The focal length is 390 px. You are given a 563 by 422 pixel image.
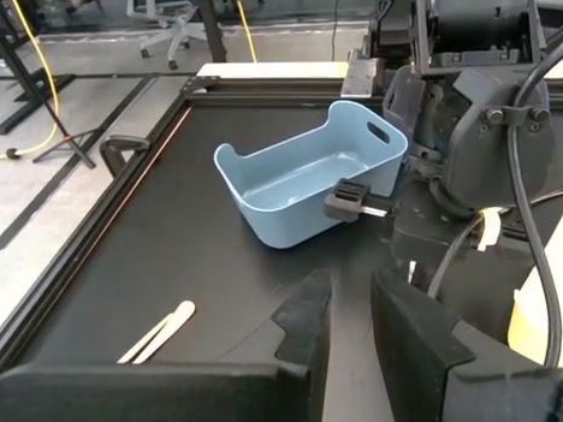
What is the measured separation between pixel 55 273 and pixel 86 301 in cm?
5.1

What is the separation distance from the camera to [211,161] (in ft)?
1.941

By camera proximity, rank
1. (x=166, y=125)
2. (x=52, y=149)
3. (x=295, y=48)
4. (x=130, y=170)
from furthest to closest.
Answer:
(x=295, y=48) → (x=52, y=149) → (x=166, y=125) → (x=130, y=170)

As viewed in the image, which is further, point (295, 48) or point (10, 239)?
point (295, 48)

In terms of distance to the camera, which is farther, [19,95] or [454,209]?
[19,95]

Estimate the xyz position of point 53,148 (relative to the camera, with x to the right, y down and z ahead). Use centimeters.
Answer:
(-125.5, -34.5, 225.2)

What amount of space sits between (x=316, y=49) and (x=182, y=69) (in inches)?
37.71

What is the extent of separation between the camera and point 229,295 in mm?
417

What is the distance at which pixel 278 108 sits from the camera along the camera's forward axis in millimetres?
678

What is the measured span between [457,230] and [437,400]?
228 millimetres

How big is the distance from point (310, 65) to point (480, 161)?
61.8 cm

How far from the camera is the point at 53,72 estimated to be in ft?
9.941

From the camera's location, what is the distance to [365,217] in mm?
469

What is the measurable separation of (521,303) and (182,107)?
23.75 inches

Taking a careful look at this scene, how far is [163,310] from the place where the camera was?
0.416 metres

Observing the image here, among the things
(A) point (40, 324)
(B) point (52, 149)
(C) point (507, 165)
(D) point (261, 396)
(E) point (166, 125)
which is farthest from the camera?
(B) point (52, 149)

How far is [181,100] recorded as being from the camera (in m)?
0.709

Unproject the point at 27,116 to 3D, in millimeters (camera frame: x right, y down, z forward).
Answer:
(-1609, -603, 2599)

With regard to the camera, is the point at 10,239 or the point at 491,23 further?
the point at 10,239

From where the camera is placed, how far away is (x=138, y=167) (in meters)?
0.589

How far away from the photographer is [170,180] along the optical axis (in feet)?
1.874

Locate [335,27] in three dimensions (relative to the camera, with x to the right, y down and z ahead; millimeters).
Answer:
(419, -1426, 3003)

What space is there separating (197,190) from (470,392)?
52.0cm
